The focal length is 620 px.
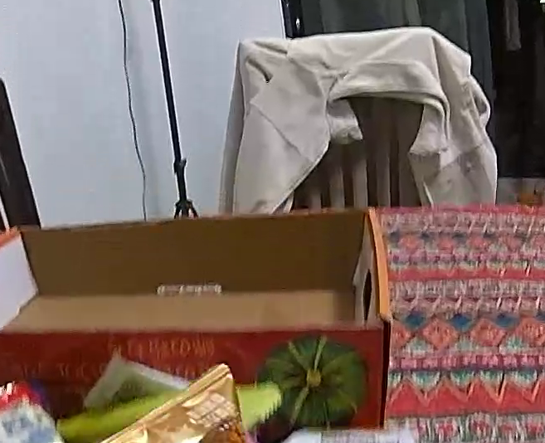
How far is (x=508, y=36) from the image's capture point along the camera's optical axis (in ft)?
9.775

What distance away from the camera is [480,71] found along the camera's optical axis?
6.528ft

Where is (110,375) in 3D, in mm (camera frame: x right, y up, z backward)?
(-78, -75, -287)

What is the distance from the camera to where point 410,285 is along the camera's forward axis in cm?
52.9

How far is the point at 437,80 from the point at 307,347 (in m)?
1.035

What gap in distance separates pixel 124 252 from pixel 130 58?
1473mm

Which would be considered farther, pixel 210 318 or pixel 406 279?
pixel 406 279

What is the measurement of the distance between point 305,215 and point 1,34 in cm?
110.9

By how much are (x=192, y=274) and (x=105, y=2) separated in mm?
1542

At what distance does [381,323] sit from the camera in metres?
0.302

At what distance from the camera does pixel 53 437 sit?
0.267 m

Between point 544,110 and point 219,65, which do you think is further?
point 544,110

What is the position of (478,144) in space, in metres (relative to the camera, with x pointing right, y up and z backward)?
(0.429, 0.167, -1.229)

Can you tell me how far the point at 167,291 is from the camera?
551 mm

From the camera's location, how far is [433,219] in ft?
2.342

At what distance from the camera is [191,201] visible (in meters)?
2.040

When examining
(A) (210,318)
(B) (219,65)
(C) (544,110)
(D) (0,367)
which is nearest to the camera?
(D) (0,367)

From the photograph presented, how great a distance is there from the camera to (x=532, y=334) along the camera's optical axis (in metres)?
0.426

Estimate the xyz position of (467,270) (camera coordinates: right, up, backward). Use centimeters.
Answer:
(18.3, -4.0, -55.6)

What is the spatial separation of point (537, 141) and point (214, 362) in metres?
3.355

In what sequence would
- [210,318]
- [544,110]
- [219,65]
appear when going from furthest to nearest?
[544,110] → [219,65] → [210,318]

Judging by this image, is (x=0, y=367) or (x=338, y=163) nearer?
(x=0, y=367)

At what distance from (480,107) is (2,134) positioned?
102.3cm
